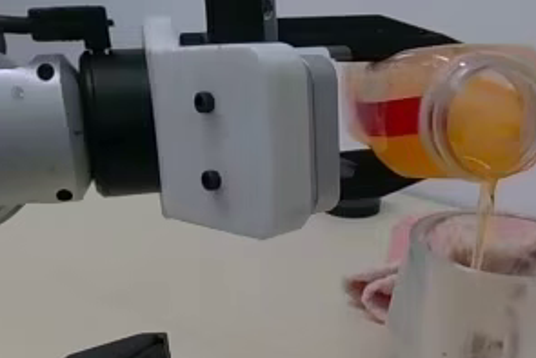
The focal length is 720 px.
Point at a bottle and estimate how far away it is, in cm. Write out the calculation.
Pixel: (451, 109)
Edges: (447, 46), (447, 177)
Span in pixels = 177 − 46 = 131 px
Real span ≈ 4.0 cm
Distance = focal length × real span / span in pixels = 720 × 4.0 / 131 = 22.0 cm
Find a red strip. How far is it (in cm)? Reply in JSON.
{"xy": [387, 115], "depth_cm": 21.8}
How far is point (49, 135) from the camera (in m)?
0.208
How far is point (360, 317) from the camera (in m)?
0.520
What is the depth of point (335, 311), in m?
0.523
